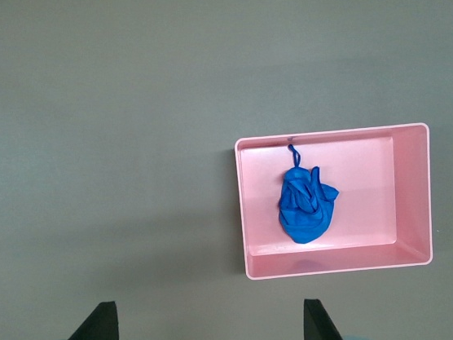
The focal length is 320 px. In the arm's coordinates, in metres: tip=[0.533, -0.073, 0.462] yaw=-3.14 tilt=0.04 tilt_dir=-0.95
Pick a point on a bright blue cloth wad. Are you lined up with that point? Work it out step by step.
Bright blue cloth wad: at (306, 202)
Going straight down, the gripper lands at: (230, 203)
Error right in the picture ≈ 0.139 m
Error up in the picture ≈ 0.006 m
Picture right, in the arm's axes = (cos(yaw), sin(yaw)) = (cos(-3.14), sin(-3.14)) = (-1.000, -0.002)
Picture up, in the arm's axes = (-sin(yaw), cos(yaw)) = (0.002, -1.000)
Move = error right · picture right + error up · picture up = 0.139 · (-1.000, -0.002) + 0.006 · (0.002, -1.000) = (-0.139, -0.006) m
Target = tip + move = (0.533, -0.073) + (-0.139, -0.006) = (0.394, -0.079) m
Length of the move = √((-0.139)² + (-0.006)²) = 0.139 m
Lined up (within 0.02 m)? 0.139 ≥ 0.02, so no
